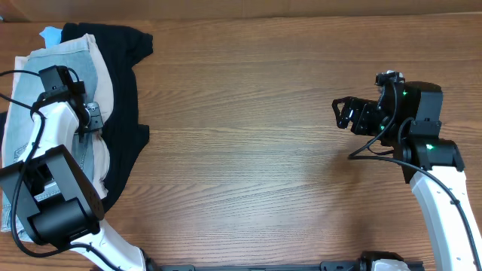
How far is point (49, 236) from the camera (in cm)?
48.0
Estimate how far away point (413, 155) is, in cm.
53.0
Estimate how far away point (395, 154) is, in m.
0.560
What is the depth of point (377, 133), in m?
0.656
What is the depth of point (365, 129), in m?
0.685
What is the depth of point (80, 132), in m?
0.818
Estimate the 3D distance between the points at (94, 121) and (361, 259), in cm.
67.9
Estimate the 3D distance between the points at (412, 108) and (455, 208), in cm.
18.0
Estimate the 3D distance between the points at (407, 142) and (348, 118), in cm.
15.0
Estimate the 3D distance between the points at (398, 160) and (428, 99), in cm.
10.8
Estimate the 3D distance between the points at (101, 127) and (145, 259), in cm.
33.6
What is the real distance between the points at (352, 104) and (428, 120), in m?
0.150
